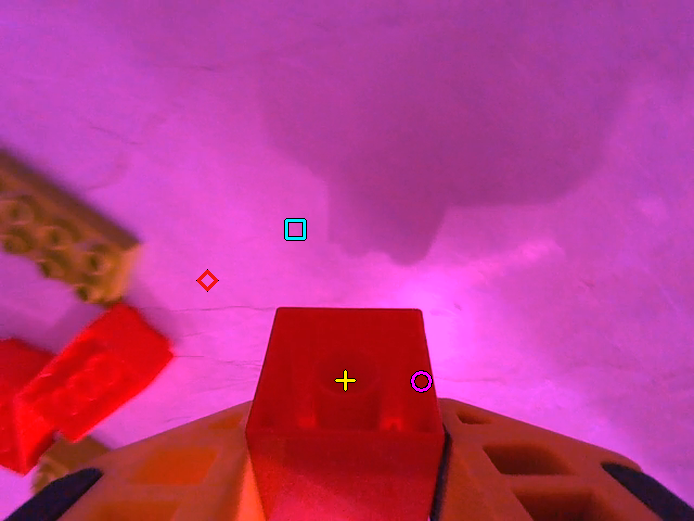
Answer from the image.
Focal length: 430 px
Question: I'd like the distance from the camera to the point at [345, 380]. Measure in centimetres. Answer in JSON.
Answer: {"estimate_cm": 8.0}

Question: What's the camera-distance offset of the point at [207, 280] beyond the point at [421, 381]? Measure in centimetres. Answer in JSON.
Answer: {"estimate_cm": 8.2}

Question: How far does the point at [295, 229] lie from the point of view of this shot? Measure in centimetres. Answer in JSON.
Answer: {"estimate_cm": 14.1}

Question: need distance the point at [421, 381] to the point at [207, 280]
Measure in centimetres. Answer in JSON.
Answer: {"estimate_cm": 10.5}

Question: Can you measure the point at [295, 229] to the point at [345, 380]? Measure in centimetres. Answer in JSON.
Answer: {"estimate_cm": 7.2}

